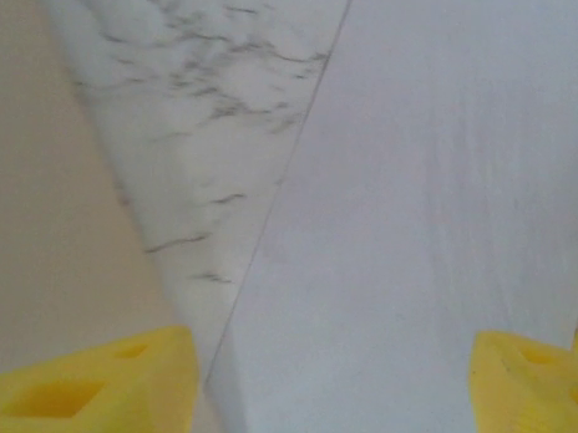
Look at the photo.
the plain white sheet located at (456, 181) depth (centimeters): 17
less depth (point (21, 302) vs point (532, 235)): point (21, 302)
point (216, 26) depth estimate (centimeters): 13
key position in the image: no key visible
